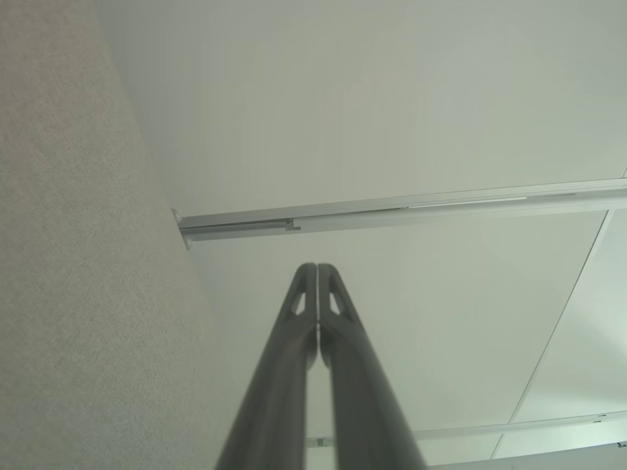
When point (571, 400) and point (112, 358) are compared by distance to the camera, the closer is point (112, 358).
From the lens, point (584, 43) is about 50.0 centimetres away.
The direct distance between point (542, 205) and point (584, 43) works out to 30.0 centimetres.
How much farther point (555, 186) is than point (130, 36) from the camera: 10.4 centimetres.
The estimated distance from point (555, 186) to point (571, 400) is 85.1 centimetres.
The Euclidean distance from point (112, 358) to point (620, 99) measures 84.4 centimetres.
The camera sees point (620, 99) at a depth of 54.4 centimetres.
